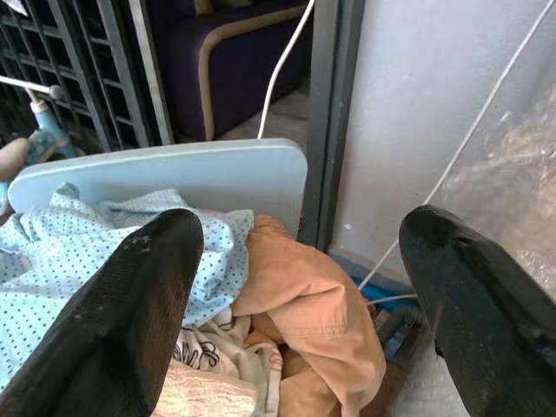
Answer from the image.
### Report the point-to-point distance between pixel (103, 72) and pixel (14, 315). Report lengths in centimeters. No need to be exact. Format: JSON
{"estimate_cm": 114}

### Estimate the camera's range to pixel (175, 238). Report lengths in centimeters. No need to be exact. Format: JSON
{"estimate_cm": 8}

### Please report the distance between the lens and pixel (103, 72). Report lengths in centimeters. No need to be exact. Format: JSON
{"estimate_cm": 116}

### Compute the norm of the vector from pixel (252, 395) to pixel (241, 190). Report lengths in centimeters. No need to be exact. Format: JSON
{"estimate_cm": 28}

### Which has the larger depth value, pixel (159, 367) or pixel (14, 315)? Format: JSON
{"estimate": "pixel (14, 315)"}

